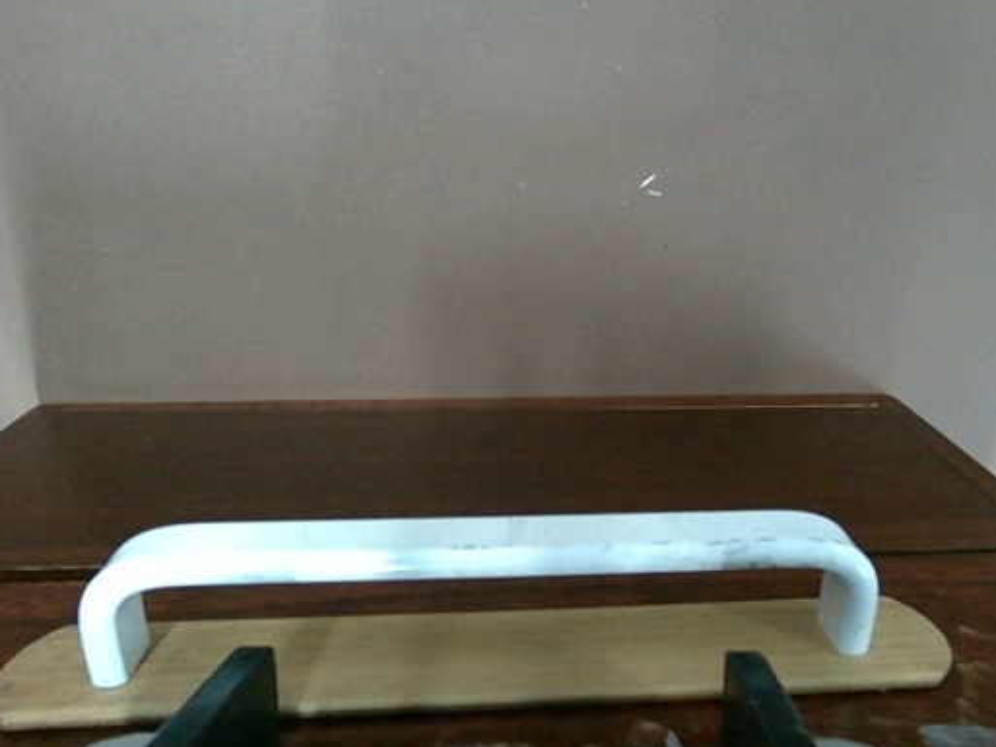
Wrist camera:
**Question:** If I wanted my jaws lined up with the white handle located at x=606, y=544, how far would I slide sideways? Measure in centimetres.
**Answer:** About 2.2 cm right, I think.

